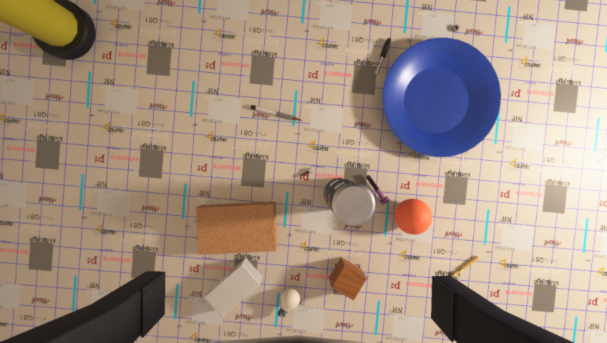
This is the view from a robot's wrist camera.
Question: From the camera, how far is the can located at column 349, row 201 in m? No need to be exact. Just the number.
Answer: 0.34

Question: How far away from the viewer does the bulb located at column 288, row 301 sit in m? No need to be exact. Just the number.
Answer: 0.45

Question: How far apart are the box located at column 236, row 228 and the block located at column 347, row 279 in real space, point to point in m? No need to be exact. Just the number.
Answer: 0.19

